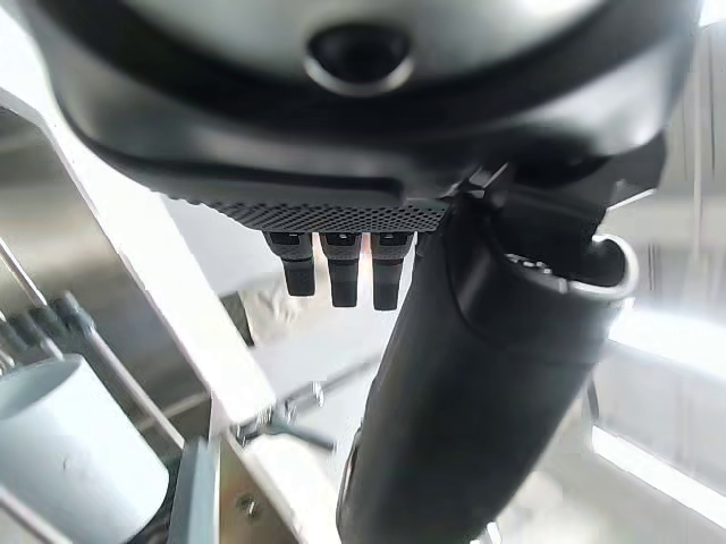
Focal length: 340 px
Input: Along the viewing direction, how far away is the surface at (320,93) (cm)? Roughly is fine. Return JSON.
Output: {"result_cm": 5}
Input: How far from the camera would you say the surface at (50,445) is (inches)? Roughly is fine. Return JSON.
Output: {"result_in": 7}
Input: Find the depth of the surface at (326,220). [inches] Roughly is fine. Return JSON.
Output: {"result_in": 4}
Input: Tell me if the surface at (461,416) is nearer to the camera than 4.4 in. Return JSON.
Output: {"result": true}
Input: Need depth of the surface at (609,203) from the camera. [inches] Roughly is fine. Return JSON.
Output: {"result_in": 2}
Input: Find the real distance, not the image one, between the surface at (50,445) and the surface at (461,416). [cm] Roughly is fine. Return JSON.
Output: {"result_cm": 24}
